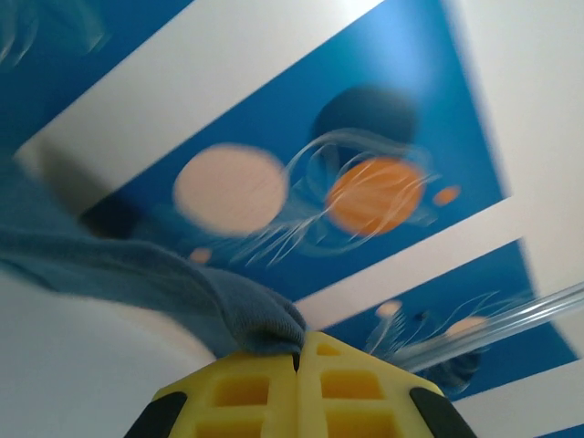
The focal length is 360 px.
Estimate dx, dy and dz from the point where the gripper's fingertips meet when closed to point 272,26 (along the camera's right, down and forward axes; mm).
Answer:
(-26, -265, 335)

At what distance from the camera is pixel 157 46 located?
430 millimetres

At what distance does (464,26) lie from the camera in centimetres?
44.5

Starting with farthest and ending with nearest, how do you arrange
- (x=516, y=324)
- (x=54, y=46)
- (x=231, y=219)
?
1. (x=516, y=324)
2. (x=231, y=219)
3. (x=54, y=46)

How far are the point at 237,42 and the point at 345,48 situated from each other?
13.5 cm

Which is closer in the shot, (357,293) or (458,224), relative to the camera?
(458,224)

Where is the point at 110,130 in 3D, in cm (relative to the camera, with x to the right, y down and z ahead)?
(-24.9, -12.1, 48.8)

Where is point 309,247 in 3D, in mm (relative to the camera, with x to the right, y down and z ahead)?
(32, 54, 669)

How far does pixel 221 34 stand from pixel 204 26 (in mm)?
20

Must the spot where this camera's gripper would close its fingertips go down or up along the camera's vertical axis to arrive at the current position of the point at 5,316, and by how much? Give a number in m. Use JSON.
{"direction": "down", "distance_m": 0.111}

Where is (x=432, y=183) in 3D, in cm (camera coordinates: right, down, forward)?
(23.6, -5.8, 60.0)

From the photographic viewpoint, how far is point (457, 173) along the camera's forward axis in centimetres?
59.0

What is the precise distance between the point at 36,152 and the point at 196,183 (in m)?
0.221

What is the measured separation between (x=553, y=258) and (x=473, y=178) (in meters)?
0.325

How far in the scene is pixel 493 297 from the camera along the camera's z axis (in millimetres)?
821

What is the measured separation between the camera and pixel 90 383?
58.8 centimetres

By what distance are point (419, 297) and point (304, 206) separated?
0.379 meters

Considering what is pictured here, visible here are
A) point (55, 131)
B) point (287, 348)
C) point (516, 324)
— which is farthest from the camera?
point (516, 324)

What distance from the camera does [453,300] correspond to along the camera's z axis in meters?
0.818

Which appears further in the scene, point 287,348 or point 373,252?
point 373,252

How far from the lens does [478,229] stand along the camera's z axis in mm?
677

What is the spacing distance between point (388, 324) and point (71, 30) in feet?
2.654

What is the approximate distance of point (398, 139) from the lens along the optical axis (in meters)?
0.540

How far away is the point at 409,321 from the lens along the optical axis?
85.9 centimetres

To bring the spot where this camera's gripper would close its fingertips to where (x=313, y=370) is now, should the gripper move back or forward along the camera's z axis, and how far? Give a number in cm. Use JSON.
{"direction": "back", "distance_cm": 2.2}

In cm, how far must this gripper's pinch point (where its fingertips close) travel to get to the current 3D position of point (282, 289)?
65.2
